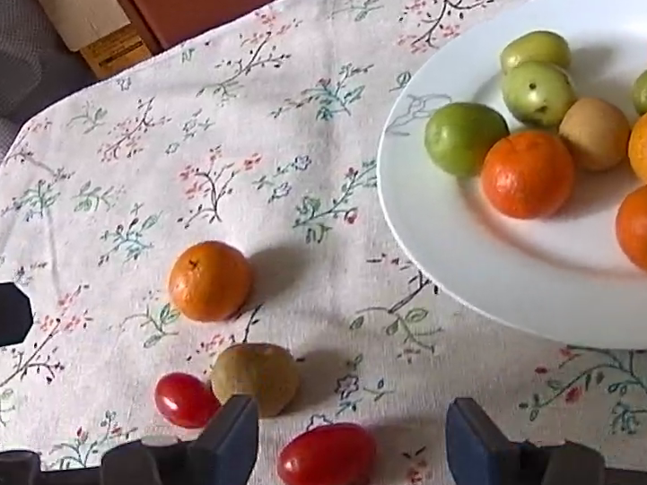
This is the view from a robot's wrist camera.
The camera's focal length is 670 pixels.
In camera-relative terms, what left/right, up/down and forward/back movement carries the orange at pixel (528, 172) to the position of the red tomato at pixel (324, 459)?
a. right 69 mm, down 89 mm and back 28 mm b. right 69 mm, up 89 mm and back 28 mm c. left 69 mm, down 89 mm and back 28 mm d. left 69 mm, up 89 mm and back 28 mm
=> c
With respect to the orange at pixel (528, 172), does the small brown kiwi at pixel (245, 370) appear down or up in the frame?
a. down b. up
=> a
Horizontal direction for moving the orange at pixel (528, 172) to the small brown kiwi? (left/right)
a. right b. left
=> b
Is the width of the orange at pixel (528, 172) larger than 70 mm?
a. No b. Yes
=> a
